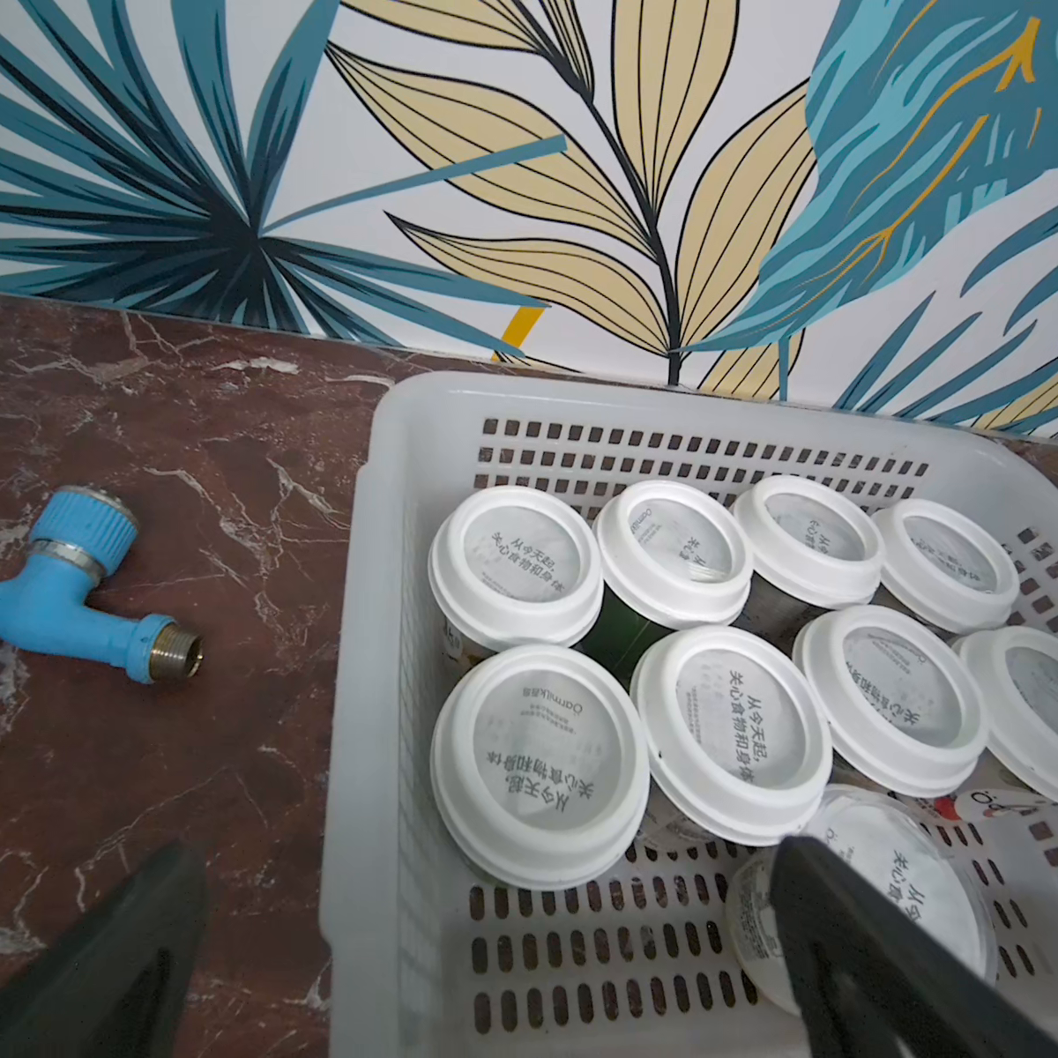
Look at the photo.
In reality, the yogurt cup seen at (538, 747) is 0.07 m wide.
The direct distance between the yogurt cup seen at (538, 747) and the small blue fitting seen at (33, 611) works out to 0.22 m.
